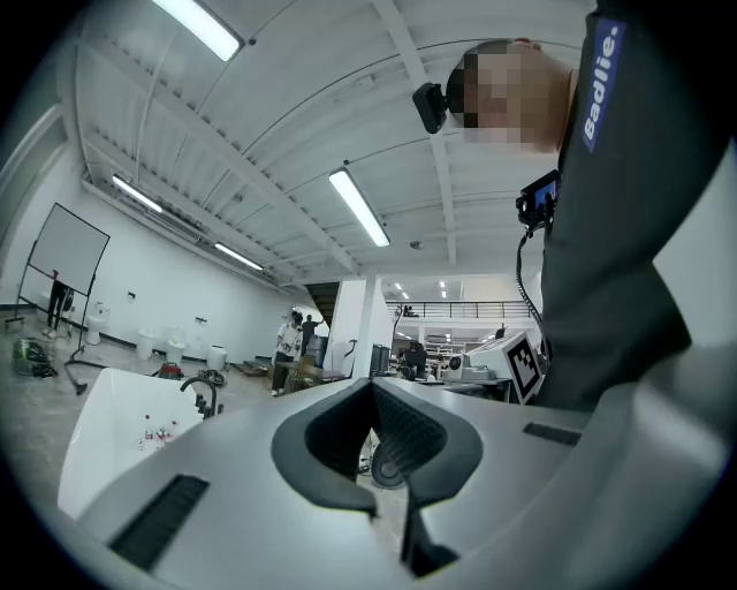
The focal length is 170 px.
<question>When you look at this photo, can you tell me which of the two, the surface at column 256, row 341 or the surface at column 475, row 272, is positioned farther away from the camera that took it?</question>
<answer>surface at column 256, row 341</answer>
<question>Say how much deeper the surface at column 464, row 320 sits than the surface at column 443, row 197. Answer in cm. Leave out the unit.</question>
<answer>481</answer>
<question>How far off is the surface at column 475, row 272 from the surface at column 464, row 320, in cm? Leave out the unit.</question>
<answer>443</answer>
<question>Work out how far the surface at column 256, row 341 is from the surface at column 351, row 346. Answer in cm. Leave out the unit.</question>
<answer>324</answer>
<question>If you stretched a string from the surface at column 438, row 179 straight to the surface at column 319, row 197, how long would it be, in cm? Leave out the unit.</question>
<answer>151</answer>
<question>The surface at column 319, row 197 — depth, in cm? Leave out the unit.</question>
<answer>212</answer>
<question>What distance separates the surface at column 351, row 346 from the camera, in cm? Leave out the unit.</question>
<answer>412</answer>
